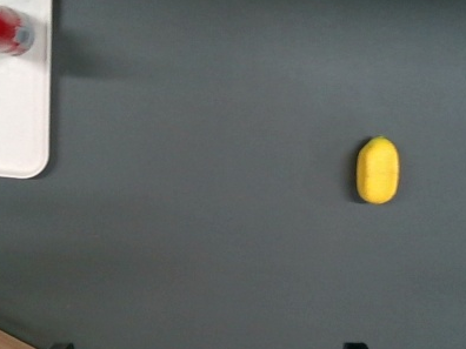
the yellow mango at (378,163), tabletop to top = 5 cm
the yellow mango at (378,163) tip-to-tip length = 8 cm
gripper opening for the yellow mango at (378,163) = 5 cm
